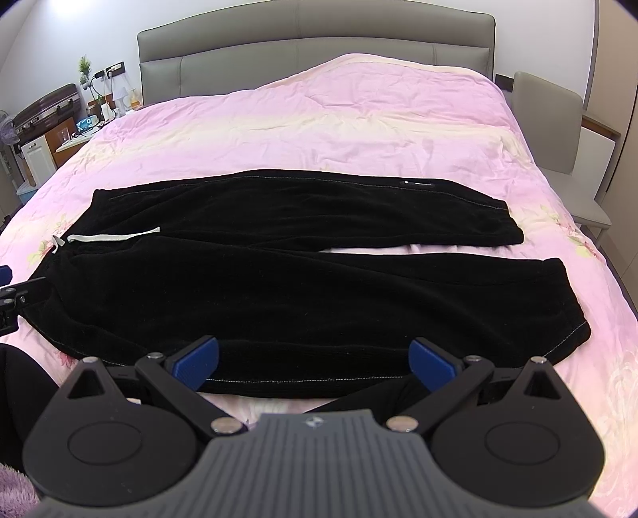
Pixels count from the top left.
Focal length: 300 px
Find the depth of the point at (422, 146). Measure in inches. 25.6 in.
Is the pink bedspread @ (339, 132) more in the foreground than the point at (564, 135)? Yes.
For this image, determine the depth of the point at (412, 175). Measure in inches. 22.1 in.
The point at (495, 207) is how far from the camera? Measure in inches. 18.6 in.
Is the point at (347, 312) in front of the point at (217, 427), as seen from the camera? No.
Compute the norm of the vector from the point at (422, 146) to the pink bedspread @ (339, 132). Measure in inches. 8.4 in.
Quick check: how far is the point at (412, 175) from the point at (495, 207)? Measure in inches. 7.0 in.
How much distance lies between the point at (217, 427) and the point at (564, 135), point to point? Measure in inches. 55.8 in.
